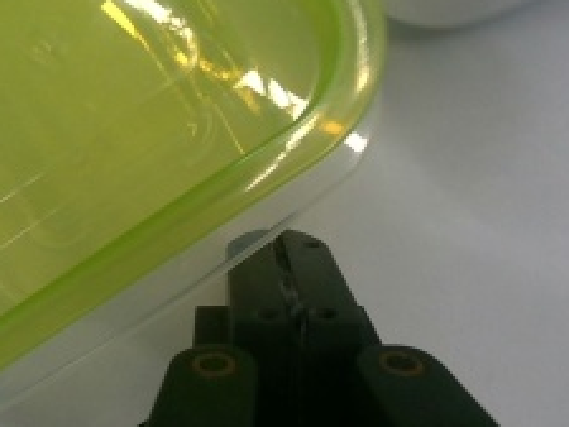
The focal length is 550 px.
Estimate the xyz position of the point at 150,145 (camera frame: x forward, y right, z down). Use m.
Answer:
(0.140, -0.035, -0.018)

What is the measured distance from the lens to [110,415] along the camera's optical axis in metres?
0.127

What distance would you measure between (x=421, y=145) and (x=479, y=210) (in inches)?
0.83

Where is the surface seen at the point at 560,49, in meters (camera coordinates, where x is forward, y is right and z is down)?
(0.143, 0.066, -0.040)

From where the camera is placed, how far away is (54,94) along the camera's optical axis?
0.473ft

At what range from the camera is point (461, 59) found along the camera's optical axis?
143 millimetres

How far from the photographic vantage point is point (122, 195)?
138 millimetres

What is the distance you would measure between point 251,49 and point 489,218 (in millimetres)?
72

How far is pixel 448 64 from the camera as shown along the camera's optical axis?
0.143m

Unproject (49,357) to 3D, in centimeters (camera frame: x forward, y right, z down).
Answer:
(12.9, -5.8, 3.6)

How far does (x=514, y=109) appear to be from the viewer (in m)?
0.141

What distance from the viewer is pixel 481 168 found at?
139mm

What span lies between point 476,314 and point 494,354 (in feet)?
0.033

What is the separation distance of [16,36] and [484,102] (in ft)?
0.410

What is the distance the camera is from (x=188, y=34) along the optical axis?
145 millimetres

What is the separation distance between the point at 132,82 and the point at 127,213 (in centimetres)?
3.5

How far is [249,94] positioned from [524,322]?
0.282 ft

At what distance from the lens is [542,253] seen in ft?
0.446
